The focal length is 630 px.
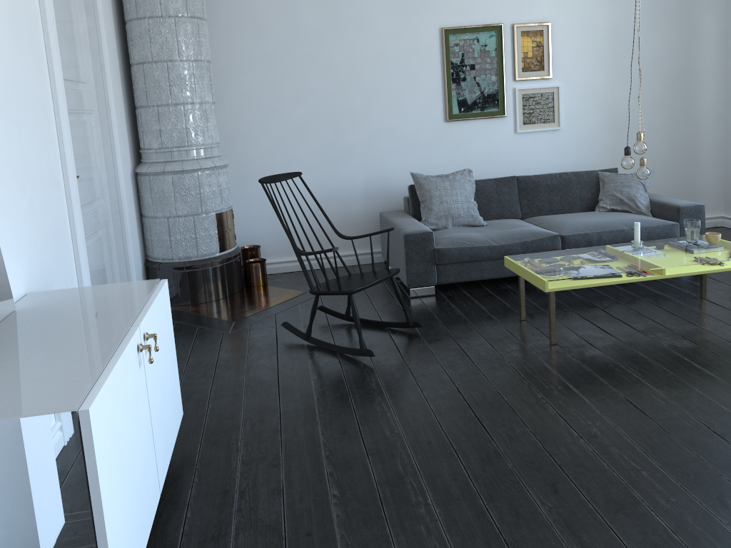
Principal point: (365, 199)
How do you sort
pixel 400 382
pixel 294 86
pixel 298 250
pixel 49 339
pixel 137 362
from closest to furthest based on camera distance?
pixel 137 362, pixel 400 382, pixel 298 250, pixel 294 86, pixel 49 339

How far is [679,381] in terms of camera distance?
2996 mm

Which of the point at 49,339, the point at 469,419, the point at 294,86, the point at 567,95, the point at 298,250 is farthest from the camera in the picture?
the point at 49,339

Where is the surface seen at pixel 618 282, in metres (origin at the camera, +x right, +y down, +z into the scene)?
(1.39, 0.46, 3.46)

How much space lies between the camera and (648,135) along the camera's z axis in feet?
19.4

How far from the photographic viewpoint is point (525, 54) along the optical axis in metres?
5.63

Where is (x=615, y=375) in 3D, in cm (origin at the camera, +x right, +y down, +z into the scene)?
(123, 87, 309)

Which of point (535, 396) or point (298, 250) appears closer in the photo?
point (535, 396)

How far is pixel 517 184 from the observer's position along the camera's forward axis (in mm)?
5402

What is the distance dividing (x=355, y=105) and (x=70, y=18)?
2.42 meters

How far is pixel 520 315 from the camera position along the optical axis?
3.96 m

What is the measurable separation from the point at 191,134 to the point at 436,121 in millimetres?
2133

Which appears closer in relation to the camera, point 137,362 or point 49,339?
point 137,362

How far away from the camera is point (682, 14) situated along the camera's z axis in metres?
5.81

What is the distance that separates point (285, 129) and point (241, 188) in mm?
635

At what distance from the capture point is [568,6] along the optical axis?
222 inches

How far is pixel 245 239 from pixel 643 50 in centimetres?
401

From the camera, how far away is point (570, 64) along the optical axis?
5704 mm

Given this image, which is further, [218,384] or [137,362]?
[218,384]

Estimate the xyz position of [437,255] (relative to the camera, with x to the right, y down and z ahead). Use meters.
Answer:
(0.52, 0.41, 4.51)

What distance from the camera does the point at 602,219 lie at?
16.2 ft

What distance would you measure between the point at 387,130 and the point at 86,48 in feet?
8.29

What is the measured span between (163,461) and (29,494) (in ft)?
2.67
